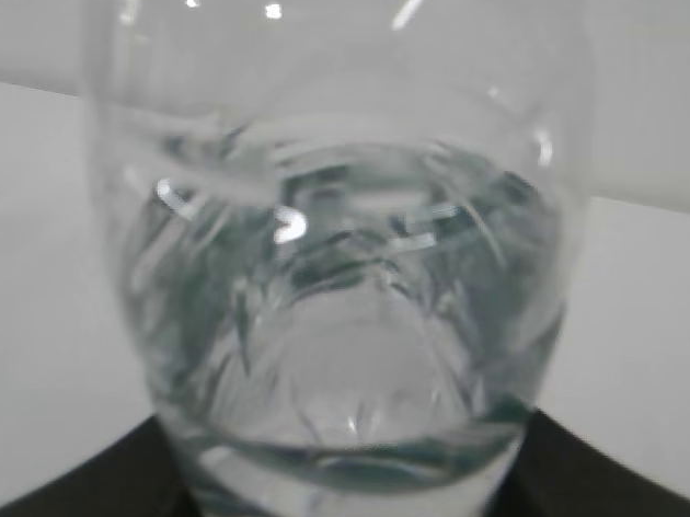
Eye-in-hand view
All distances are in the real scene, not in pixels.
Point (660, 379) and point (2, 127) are 57 cm apart.
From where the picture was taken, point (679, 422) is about 25 cm away.
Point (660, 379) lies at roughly 27 cm from the camera.
